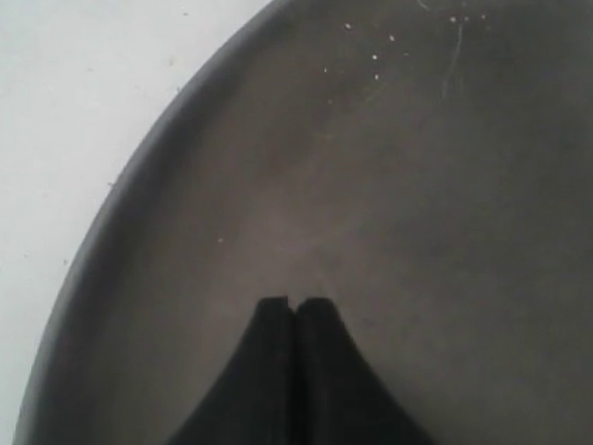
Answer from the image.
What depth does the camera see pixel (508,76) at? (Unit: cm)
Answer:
Approximately 15.9 cm.
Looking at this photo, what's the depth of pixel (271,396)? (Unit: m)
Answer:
Approximately 0.087 m.
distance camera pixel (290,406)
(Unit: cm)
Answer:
Approximately 9.0 cm.
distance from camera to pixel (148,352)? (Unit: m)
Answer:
Approximately 0.147 m.
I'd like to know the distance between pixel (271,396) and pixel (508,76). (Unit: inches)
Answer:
Approximately 4.1 in.
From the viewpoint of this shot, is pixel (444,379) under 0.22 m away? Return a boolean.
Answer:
True
